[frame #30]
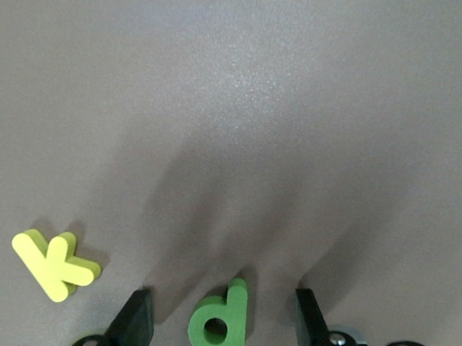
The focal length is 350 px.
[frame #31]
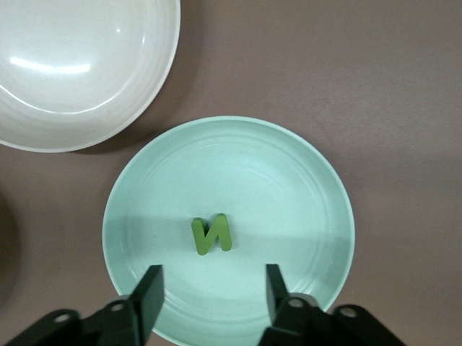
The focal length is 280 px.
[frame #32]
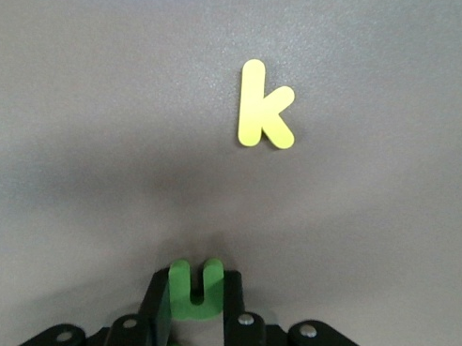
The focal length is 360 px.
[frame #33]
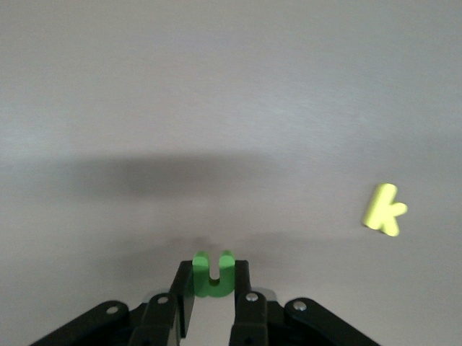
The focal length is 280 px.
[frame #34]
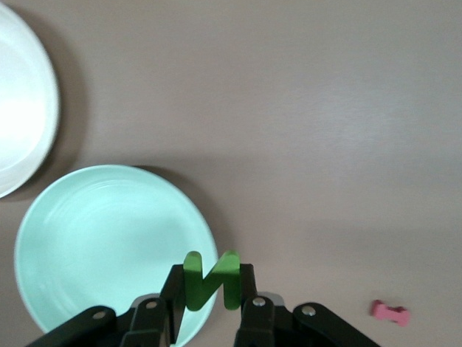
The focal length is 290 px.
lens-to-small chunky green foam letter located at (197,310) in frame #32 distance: 149 mm.
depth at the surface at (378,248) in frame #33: 201 mm.
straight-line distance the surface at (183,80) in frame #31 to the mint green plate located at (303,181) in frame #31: 128 mm.
